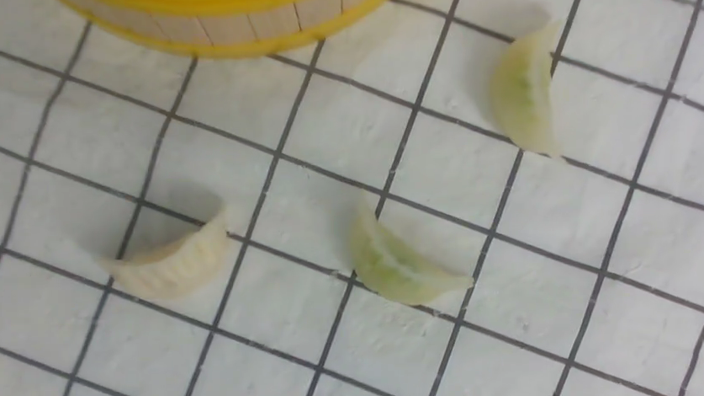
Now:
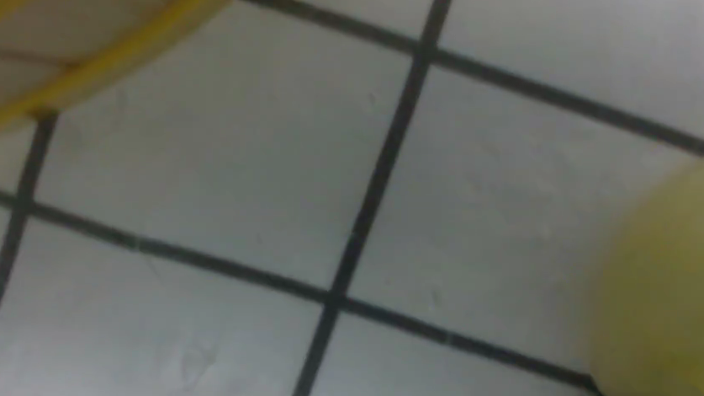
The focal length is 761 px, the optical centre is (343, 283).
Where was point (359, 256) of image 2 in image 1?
[426, 89]
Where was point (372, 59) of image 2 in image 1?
[432, 20]
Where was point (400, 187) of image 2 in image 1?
[442, 64]
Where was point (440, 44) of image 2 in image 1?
[456, 15]
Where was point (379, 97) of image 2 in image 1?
[435, 33]
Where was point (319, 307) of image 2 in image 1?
[411, 107]
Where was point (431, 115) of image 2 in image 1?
[453, 40]
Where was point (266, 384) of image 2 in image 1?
[390, 136]
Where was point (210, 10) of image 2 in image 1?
[379, 1]
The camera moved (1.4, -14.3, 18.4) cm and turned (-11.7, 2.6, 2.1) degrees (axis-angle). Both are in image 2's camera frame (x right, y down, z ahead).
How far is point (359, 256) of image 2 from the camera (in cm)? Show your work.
Match in image 1: (426, 89)
Lens distortion: small
Without the rotation = (426, 89) rotated by (11.7, -2.6, -2.1) degrees = (386, -90)
Shift in y = -90 - 256 = -346 px
Pixels from centre = -90 - 283 = -373 px
Depth = (focal length * move down - pixels from centre * move ahead) / shift = (761 * (-14.3) - (-373) * 18.4) / (-346) = (-10882.3 - (-6863.2)) / (-346) = -4019.1 / (-346) = 11.6 cm
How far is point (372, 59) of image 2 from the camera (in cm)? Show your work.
Match in image 1: (432, 20)
Lens distortion: small
Without the rotation = (432, 20) rotated by (11.7, -2.6, -2.1) degrees = (391, -171)
Shift in y = -171 - 59 = -230 px
Pixels from centre = -171 - 283 = -454 px
Depth = (focal length * move down - pixels from centre * move ahead) / shift = (761 * (-14.3) - (-454) * 18.4) / (-230) = (-10882.3 - (-8353.6)) / (-230) = -2528.7 / (-230) = 11.0 cm
